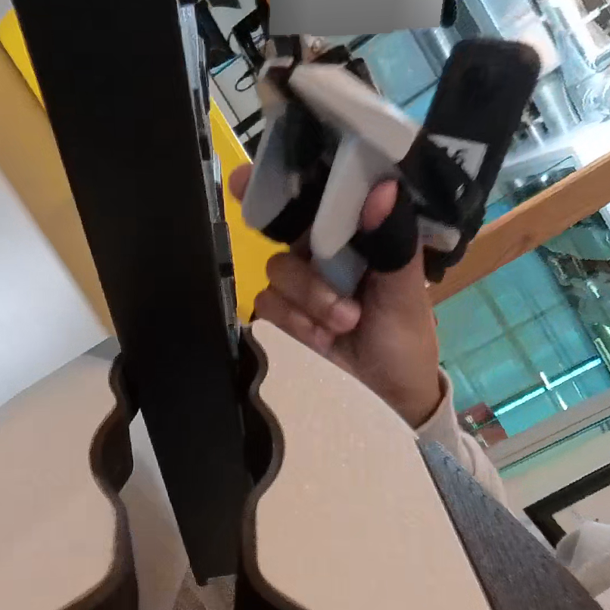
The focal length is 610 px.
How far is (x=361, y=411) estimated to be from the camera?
0.340 ft

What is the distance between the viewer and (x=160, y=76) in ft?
0.267

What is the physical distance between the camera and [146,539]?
23.1 centimetres

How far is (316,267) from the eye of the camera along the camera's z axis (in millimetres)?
300

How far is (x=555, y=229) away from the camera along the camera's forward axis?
9.924ft

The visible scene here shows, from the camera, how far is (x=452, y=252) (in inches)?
13.64

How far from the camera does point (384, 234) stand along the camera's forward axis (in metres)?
0.268

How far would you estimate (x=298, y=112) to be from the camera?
258mm

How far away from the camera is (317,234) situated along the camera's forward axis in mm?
251
